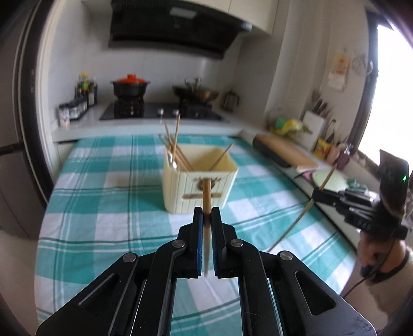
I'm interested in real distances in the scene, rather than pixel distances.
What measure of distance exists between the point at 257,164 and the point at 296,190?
0.208m

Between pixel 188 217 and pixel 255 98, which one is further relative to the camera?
pixel 255 98

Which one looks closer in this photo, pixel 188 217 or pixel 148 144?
pixel 188 217

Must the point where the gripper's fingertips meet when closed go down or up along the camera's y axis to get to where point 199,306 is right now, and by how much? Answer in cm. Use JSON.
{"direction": "down", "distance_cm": 19.9}

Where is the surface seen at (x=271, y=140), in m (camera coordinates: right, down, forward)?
(0.348, -0.158, 0.777)

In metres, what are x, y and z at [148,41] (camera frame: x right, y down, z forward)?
(-0.387, -0.879, 0.765)

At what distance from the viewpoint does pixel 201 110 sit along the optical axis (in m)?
0.973

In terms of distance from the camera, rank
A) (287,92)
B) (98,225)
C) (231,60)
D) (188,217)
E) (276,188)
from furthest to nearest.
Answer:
1. (231,60)
2. (287,92)
3. (276,188)
4. (188,217)
5. (98,225)

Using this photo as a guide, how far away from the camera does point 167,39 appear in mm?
790

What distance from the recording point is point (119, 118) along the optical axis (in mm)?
689

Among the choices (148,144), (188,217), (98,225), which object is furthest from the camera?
(148,144)

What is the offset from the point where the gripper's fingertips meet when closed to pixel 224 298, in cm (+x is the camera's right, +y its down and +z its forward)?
(3.6, 19.8, 9.2)

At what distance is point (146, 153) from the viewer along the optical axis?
1.898 feet

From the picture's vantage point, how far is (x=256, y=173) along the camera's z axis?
62.0 cm

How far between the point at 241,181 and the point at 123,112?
0.726 meters

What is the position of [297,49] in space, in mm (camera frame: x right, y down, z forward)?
(689, -903, 777)

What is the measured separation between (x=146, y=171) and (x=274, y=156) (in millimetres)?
558

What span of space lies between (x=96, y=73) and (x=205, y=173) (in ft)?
3.858

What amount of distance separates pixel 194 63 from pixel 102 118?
85.9 cm

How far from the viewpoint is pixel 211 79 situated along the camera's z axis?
1207mm

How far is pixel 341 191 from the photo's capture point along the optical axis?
0.589ft

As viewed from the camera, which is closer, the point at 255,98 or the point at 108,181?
the point at 108,181

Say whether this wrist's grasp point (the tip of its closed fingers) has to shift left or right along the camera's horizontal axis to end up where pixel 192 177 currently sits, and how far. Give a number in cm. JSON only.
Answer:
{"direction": "left", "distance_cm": 2.6}

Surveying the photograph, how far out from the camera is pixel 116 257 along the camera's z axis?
24.2 centimetres

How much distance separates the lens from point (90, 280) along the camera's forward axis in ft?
0.593

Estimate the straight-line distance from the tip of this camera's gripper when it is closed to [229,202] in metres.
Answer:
0.334

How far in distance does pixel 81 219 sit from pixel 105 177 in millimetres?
173
